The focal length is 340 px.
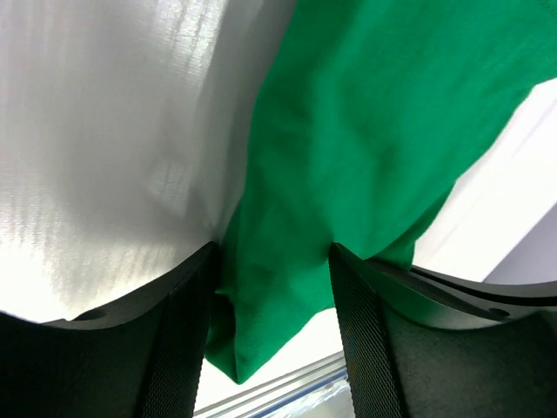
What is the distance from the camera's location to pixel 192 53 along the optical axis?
0.092 metres

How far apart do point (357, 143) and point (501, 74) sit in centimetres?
8.3

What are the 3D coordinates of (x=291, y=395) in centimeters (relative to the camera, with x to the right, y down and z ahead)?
(1.3, 19.5, 35.9)

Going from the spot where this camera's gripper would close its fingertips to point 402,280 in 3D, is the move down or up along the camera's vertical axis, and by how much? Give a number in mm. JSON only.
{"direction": "down", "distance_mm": 23}

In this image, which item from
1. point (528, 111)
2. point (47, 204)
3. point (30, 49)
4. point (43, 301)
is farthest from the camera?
point (528, 111)

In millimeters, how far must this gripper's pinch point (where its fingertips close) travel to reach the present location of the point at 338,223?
32

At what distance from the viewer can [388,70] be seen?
0.395ft

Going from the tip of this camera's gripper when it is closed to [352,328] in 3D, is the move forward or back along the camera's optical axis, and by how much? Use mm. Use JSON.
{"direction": "back", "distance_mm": 38}

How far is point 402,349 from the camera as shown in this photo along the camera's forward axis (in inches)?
2.70

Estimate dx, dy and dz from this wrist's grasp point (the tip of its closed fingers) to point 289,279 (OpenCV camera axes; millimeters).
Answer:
(8, 11, -1)

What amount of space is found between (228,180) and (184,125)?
0.097 ft

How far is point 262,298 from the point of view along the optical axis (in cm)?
14.6

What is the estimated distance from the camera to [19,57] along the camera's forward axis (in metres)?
0.074

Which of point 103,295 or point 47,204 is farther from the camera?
point 103,295

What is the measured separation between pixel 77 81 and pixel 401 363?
0.319ft

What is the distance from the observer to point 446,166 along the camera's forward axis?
18.3 cm

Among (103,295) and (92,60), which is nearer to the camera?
(92,60)

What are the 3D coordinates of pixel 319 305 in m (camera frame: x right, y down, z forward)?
(0.021, 0.050, 0.182)

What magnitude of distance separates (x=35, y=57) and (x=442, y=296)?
0.677 ft

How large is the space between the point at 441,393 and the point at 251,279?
0.092m

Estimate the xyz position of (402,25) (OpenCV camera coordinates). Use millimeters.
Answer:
(41, -61, 112)

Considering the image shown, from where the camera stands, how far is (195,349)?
0.368 feet

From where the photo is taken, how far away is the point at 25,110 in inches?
3.15

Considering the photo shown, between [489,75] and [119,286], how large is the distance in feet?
0.595

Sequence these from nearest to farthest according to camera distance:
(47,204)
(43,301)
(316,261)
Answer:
(47,204)
(43,301)
(316,261)

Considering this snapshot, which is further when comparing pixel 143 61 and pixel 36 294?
pixel 36 294

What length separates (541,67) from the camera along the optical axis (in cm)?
16.1
